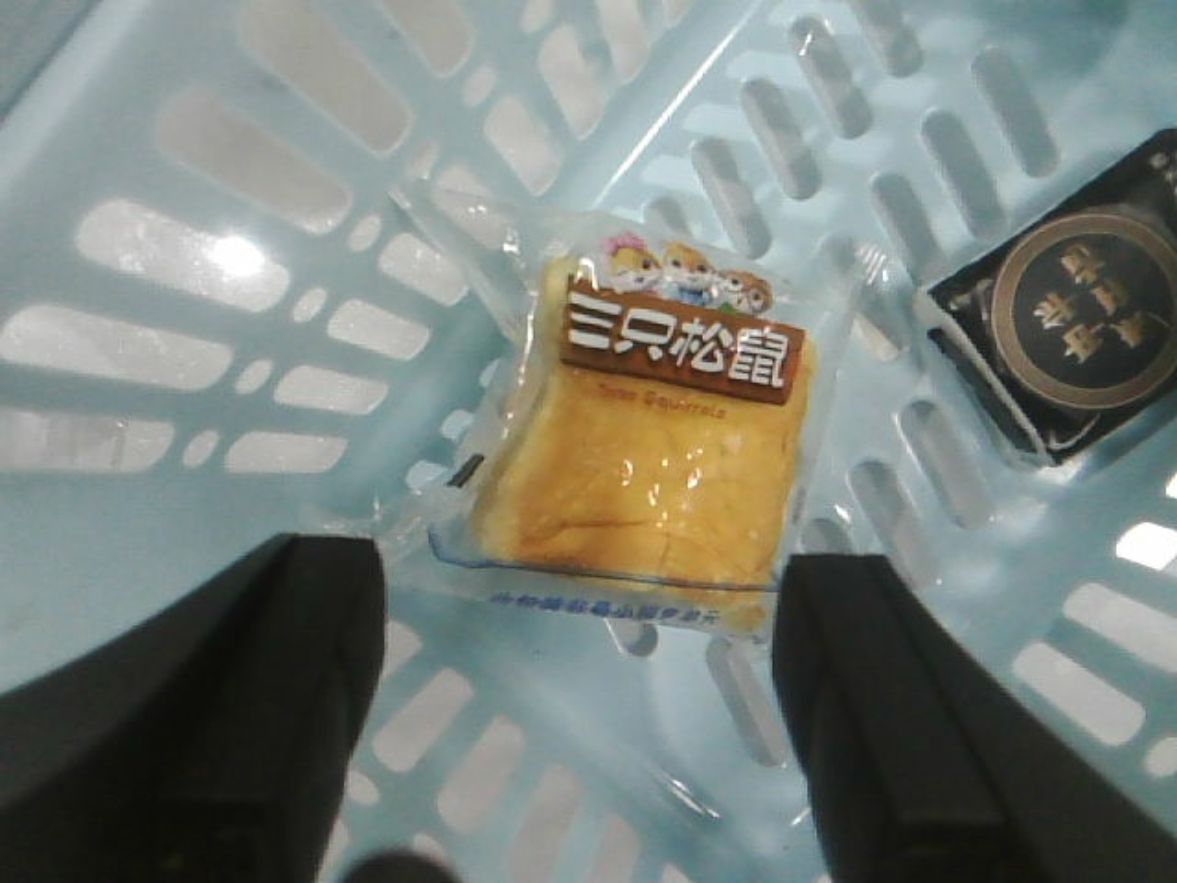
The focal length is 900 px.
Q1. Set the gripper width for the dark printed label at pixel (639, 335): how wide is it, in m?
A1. About 0.018 metres.

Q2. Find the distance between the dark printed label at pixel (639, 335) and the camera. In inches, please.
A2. About 7.6 inches.

